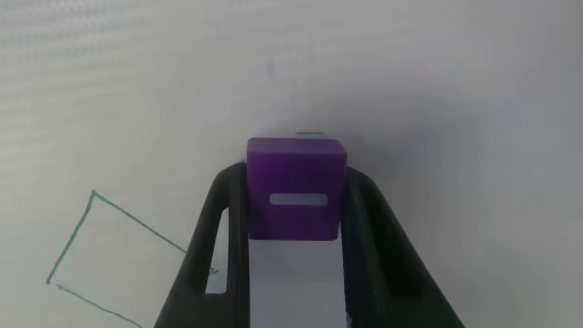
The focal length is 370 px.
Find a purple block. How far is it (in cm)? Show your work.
Location: (294, 166)
Endpoints: (296, 138), (296, 239)
Size in pixels = 239 - 138 = 101 px
True size: about 3.2 cm
Distance = focal length * true size / size in pixels = 370 * 3.2 / 101 = 11.7 cm
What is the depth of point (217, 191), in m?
0.11
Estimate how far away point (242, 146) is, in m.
0.12
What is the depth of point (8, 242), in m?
0.13
